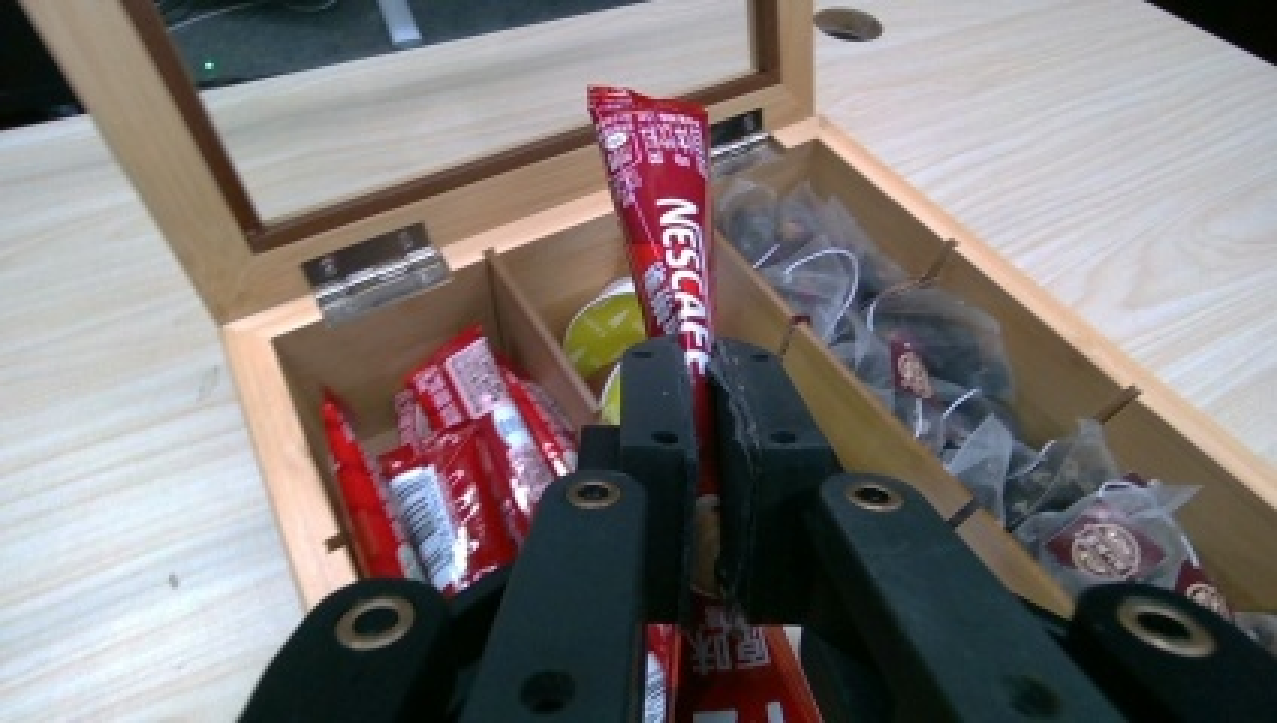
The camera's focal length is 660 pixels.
Can I get the width of the metal hinge at (384, 269)? (Unit: metres) Just the number.

0.020

The metal hinge at (384, 269), length end to end? (Unit: metres) Just the number.

0.037

Where along the depth axis is the wooden compartment box, counting from the camera? (Unit: metres) Just the number.

0.218

